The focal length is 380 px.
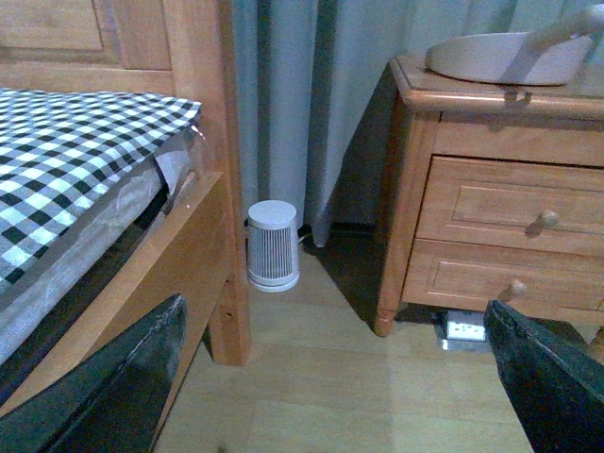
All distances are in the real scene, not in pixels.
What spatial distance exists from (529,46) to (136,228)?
0.548m

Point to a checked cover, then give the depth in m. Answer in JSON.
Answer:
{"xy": [66, 160], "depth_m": 0.265}

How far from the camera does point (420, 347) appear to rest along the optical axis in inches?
30.77

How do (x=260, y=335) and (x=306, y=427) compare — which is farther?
(x=260, y=335)

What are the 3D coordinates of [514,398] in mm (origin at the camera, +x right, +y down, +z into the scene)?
(51, 40, 89)

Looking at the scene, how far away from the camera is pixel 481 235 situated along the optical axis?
618 millimetres

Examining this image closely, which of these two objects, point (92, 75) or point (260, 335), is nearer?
point (92, 75)

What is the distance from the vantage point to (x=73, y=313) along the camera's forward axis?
0.264 metres

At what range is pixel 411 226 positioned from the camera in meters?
0.626

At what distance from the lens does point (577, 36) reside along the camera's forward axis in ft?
1.509

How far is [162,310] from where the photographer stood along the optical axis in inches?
3.56

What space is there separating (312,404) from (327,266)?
0.413 metres

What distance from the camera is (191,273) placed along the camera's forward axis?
0.398 metres

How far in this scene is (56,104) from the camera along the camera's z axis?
390 mm

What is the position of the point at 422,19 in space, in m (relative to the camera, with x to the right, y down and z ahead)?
(0.253, -0.445, 0.782)

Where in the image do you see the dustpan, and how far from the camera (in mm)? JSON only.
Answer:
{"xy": [505, 58], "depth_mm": 524}

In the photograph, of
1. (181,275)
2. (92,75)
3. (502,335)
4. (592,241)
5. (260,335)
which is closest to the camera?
(502,335)

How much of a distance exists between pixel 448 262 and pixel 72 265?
575 mm

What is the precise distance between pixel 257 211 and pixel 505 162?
1.715 ft
